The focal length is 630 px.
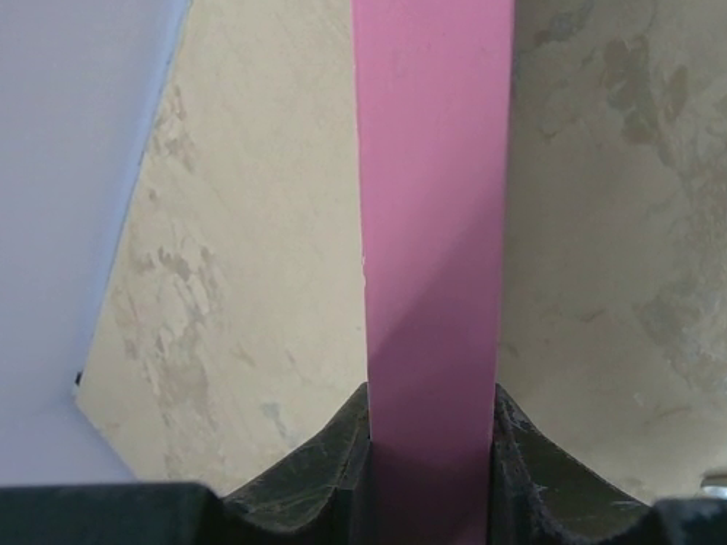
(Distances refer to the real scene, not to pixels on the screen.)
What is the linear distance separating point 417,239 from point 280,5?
1.374ft

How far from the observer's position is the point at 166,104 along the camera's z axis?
22.79 inches

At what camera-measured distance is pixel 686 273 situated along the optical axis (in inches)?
13.57

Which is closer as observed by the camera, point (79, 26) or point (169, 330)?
point (79, 26)

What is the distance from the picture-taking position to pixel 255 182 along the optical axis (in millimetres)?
544

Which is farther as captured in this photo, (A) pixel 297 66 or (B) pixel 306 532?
(A) pixel 297 66

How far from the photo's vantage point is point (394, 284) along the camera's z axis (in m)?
0.10

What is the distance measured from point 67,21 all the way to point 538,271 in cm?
37.4

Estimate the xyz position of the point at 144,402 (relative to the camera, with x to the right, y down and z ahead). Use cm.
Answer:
(-26.5, 16.1, 81.0)

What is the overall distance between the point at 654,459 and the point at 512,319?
0.14 meters

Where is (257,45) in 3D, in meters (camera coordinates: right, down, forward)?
(-0.078, -0.169, 0.489)

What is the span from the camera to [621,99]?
335 millimetres

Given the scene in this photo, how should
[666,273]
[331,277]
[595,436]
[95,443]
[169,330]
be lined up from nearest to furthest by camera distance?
[666,273] < [595,436] < [331,277] < [169,330] < [95,443]

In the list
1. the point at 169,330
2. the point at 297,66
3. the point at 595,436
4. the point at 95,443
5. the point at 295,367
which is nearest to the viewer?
the point at 595,436

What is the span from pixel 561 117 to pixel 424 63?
0.993ft

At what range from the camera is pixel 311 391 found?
0.60 meters

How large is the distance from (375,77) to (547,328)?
1.179ft

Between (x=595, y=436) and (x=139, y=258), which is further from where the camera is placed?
(x=139, y=258)

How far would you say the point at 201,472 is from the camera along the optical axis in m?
0.79

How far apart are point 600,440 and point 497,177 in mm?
389

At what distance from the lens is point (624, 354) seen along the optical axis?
15.29 inches

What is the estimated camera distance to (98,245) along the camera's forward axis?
0.71m

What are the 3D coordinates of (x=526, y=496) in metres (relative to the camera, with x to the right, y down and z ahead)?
(0.021, 0.029, 0.078)
